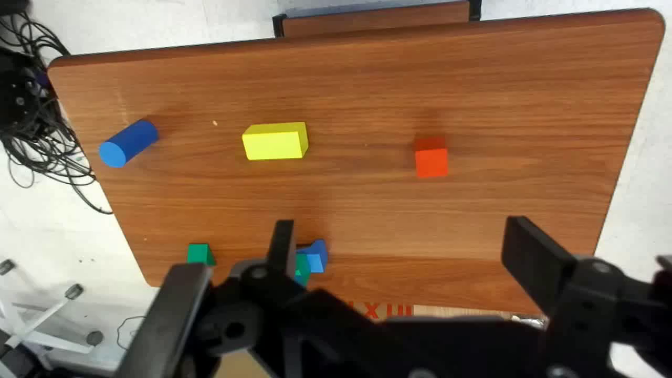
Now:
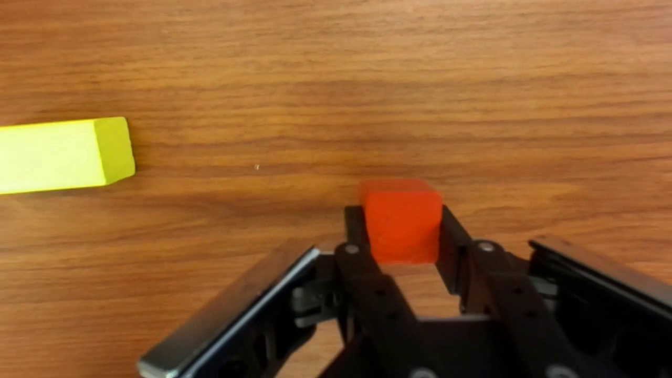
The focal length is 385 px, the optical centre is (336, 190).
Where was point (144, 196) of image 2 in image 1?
[312, 156]
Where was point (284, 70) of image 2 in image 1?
[381, 101]
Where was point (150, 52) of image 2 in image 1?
[317, 93]
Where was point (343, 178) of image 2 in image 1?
[408, 151]
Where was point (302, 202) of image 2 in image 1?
[387, 162]
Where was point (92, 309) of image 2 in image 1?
[287, 203]
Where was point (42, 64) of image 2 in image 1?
[268, 98]
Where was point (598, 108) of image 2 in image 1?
[551, 121]
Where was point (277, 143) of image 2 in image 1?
[376, 134]
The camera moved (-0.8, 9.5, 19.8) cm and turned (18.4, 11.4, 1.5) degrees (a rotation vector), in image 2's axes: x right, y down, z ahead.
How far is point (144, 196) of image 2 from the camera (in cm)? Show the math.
Match in image 1: (312, 156)
Lens distortion: small
Without the rotation = (312, 156) rotated by (-18.4, -11.4, -1.5) degrees = (232, 285)
Shift in y = 285 - 196 = 89 px
Pixels from centre = 285 - 190 = 95 px
Depth = (focal length × move down - pixels from centre × move ahead) / shift = (385 × 9.5 - 95 × 19.8) / 89 = (3657.5 - 1881) / 89 = 1776.5 / 89 = 20.0 cm
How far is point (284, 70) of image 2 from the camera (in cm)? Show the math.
Match in image 1: (381, 101)
Lens distortion: small
Without the rotation = (381, 101) rotated by (-18.4, -11.4, -1.5) degrees = (303, 227)
Shift in y = 227 - 70 = 157 px
Pixels from centre = 227 - 190 = 37 px
Depth = (focal length × move down - pixels from centre × move ahead) / shift = (385 × 9.5 - 37 × 19.8) / 157 = (3657.5 - 732.6) / 157 = 2924.9 / 157 = 18.6 cm
